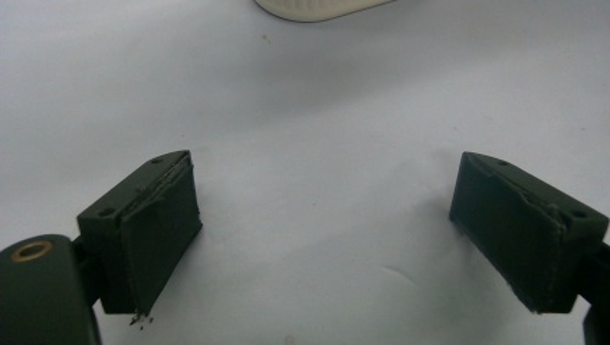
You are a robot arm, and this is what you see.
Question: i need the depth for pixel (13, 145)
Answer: 11.2 cm or so.

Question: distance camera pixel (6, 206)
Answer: About 10.3 cm.

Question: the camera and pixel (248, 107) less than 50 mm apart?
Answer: No

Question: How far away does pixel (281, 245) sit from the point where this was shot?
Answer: I'd say 9.9 cm.

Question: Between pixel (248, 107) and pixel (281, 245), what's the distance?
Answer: approx 5.4 cm

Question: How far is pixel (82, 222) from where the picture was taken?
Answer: 6.0 cm or so.

